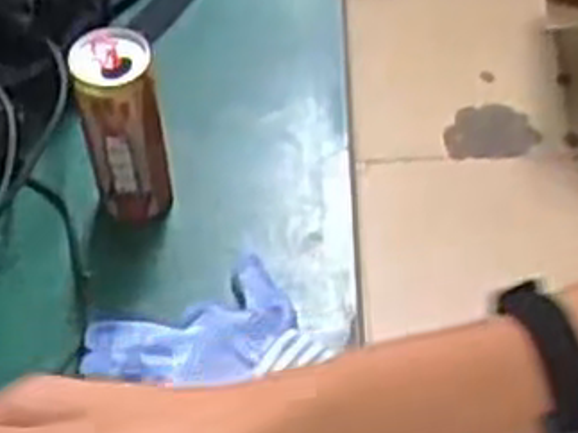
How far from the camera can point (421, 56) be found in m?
2.113

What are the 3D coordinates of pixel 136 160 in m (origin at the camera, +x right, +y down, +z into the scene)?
(-0.108, -0.040, 0.889)

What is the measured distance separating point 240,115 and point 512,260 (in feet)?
3.566

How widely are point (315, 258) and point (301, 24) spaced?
263 mm

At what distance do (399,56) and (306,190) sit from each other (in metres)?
1.192

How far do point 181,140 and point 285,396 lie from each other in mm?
533

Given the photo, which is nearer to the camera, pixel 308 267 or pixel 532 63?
pixel 308 267

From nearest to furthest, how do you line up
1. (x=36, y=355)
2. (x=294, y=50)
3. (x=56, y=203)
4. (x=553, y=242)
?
1. (x=36, y=355)
2. (x=56, y=203)
3. (x=294, y=50)
4. (x=553, y=242)

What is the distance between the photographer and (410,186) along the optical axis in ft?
6.572

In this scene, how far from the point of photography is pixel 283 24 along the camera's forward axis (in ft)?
3.595

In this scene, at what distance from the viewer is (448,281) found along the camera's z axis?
77.83 inches

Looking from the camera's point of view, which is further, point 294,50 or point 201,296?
point 294,50

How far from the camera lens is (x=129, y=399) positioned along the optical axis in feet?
1.552

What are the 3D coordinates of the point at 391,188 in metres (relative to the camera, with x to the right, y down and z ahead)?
(0.164, -0.044, 2.004)

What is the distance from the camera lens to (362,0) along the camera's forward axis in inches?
85.59

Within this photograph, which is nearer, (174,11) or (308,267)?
(308,267)

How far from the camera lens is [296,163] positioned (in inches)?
38.59

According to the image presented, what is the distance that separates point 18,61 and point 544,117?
122.9cm

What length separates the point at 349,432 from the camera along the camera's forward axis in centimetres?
47.7

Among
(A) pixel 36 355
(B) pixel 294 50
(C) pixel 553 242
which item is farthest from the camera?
(C) pixel 553 242

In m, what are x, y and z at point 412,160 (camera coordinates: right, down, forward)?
(0.200, -0.091, 2.022)

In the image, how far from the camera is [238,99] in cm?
101.7

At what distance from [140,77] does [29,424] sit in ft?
1.348
